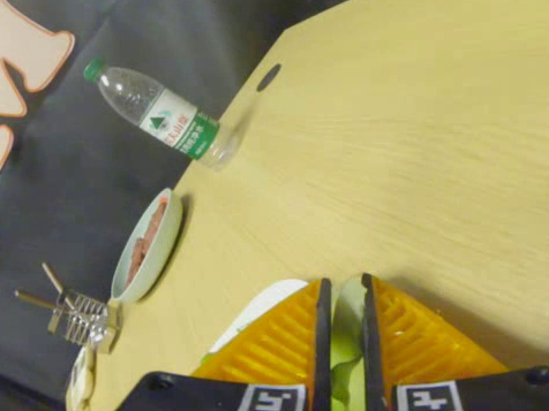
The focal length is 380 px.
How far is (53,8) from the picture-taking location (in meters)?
0.625

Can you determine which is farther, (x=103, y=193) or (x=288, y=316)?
(x=103, y=193)

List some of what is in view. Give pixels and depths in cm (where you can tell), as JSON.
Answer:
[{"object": "white tray", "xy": [268, 307]}, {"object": "pale wooden table", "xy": [527, 145], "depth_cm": 13.0}]

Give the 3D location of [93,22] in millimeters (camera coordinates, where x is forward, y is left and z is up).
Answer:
(667, 421, 419)

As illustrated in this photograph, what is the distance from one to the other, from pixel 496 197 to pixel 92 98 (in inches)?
31.48

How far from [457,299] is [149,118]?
396 mm

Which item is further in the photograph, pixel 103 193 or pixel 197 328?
pixel 103 193

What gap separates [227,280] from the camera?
0.990 feet

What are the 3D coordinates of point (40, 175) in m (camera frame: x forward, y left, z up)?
(0.725, 0.524, 0.044)

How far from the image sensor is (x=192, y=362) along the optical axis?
0.907 feet

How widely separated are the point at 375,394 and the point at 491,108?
155mm

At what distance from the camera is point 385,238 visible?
0.590ft

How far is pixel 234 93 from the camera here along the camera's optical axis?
78.5cm

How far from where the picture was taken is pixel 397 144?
0.207 m

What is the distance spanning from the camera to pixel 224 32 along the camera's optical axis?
0.736 metres

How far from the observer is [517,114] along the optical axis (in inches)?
5.52

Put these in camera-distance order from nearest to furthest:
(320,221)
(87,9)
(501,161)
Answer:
(501,161) < (320,221) < (87,9)

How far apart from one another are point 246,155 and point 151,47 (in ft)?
1.613
